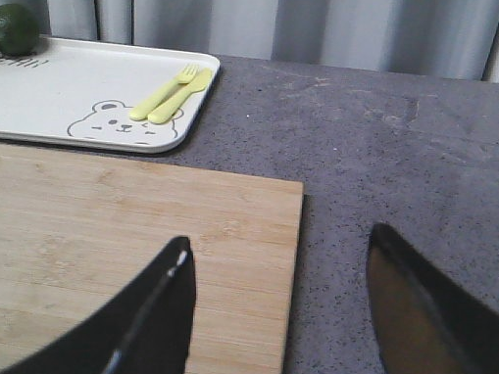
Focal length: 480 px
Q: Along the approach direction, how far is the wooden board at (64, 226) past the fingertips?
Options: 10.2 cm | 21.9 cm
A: 21.9 cm
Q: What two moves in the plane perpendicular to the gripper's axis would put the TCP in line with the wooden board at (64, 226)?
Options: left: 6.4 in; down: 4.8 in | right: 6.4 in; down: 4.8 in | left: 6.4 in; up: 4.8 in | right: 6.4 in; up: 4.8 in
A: left: 6.4 in; down: 4.8 in
